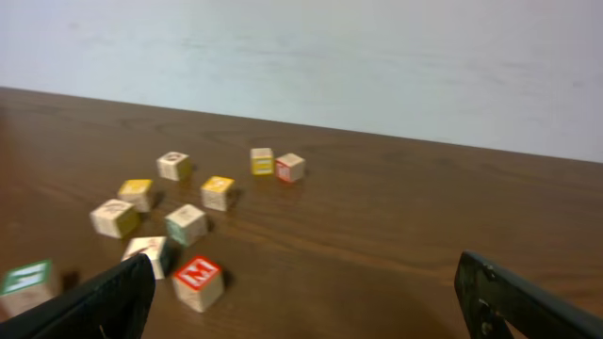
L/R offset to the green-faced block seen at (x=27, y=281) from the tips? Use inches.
Something like 9.0 in to the left.
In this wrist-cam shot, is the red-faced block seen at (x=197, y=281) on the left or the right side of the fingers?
I'm going with left.
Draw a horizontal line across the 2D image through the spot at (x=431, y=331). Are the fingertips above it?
Yes.
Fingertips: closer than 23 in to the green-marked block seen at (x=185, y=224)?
yes
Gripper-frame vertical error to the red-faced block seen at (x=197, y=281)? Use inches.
It's 4.9 in down.
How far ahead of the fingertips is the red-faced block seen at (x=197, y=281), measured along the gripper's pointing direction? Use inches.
Approx. 4.9 in.
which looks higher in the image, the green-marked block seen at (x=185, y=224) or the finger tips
In the image, the green-marked block seen at (x=185, y=224) appears higher than the finger tips.
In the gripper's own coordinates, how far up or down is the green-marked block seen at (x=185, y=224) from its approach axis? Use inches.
It's 4.5 in down.
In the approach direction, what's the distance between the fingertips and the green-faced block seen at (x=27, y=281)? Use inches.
That'd be 4.7 in.
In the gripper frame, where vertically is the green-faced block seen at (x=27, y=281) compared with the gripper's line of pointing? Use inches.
About 4.7 in down.
